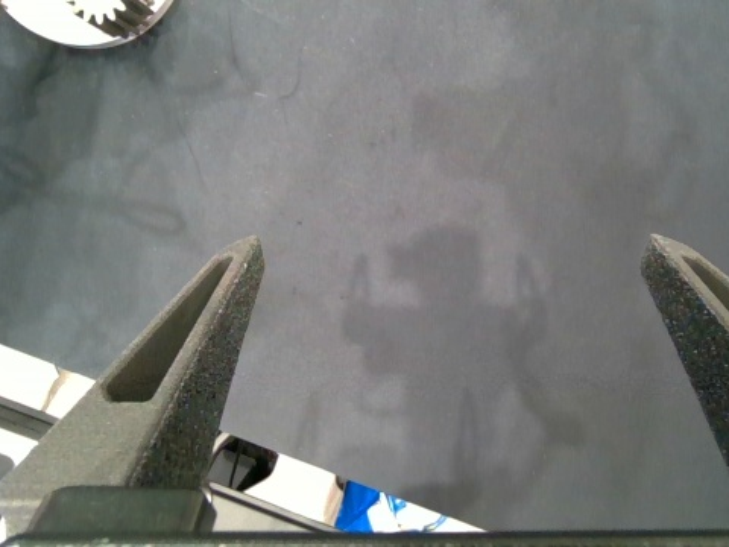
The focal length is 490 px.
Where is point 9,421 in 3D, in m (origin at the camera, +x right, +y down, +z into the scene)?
(-0.291, 0.123, 0.432)

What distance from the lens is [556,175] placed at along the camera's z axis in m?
0.308

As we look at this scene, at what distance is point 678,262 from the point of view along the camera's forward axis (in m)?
0.102

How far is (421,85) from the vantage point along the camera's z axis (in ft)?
1.030

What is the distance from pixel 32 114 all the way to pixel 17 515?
1.194 feet

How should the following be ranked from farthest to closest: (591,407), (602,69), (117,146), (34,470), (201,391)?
(117,146)
(591,407)
(602,69)
(201,391)
(34,470)

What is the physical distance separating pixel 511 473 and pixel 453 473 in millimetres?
40

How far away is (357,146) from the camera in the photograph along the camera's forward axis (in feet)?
1.061

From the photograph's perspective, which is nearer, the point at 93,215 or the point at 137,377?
the point at 137,377

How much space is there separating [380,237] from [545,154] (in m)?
0.120

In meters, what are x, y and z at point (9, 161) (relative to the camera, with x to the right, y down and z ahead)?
(-0.240, -0.076, 0.357)

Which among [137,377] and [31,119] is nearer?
[137,377]

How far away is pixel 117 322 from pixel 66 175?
0.348ft

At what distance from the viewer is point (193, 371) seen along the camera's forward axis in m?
0.086

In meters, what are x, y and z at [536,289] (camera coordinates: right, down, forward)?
(0.114, 0.011, 0.317)

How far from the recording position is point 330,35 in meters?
0.319

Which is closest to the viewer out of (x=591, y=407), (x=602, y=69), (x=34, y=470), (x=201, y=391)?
(x=34, y=470)

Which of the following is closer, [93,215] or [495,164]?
[495,164]

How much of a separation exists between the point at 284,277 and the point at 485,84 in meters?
0.182

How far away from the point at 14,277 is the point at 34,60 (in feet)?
0.486

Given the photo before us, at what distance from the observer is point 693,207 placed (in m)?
0.297

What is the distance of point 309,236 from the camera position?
0.334 m

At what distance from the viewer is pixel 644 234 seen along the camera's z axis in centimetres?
30.3
